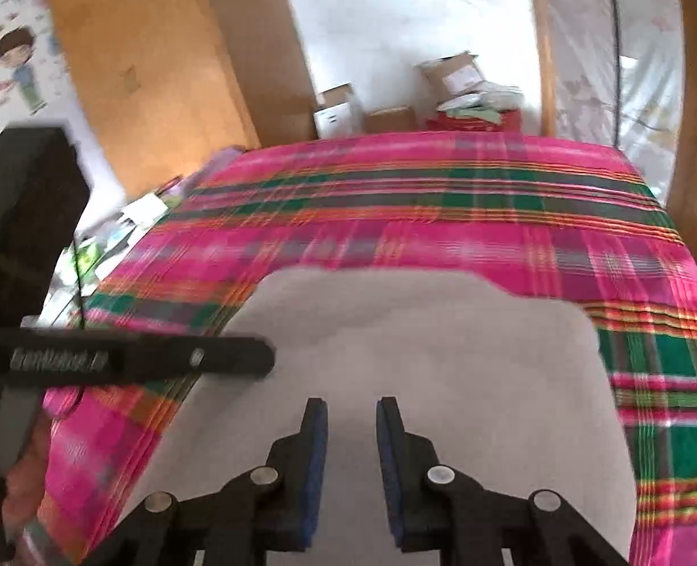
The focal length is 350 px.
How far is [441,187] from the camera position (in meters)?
0.414

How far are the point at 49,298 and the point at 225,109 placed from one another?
0.842m

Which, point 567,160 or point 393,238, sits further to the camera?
point 567,160

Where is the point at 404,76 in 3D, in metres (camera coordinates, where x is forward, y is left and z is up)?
(1.262, -0.226, 0.859)

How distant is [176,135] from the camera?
3.586ft

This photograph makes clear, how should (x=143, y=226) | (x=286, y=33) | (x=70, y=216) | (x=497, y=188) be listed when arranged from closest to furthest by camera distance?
(x=70, y=216) < (x=497, y=188) < (x=143, y=226) < (x=286, y=33)

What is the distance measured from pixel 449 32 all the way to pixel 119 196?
1578 millimetres

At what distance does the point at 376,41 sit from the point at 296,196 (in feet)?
3.737

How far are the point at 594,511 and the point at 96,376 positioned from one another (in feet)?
0.661

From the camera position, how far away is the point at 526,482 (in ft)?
0.397

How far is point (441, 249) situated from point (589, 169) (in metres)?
0.293

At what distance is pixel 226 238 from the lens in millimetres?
437

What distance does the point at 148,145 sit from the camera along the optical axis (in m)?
1.149

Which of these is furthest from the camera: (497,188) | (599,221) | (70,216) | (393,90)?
(393,90)

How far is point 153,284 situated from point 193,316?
12.4cm

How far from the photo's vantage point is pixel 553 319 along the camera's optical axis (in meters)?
0.186

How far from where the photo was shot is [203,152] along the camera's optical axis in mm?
1123

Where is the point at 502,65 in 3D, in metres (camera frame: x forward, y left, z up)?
(1.089, -0.594, 0.870)

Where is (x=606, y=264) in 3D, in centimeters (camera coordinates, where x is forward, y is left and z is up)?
(25.9, -23.5, 2.3)

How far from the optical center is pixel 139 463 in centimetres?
21.0

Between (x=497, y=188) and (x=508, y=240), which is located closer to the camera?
(x=508, y=240)

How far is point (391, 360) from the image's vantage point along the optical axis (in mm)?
187
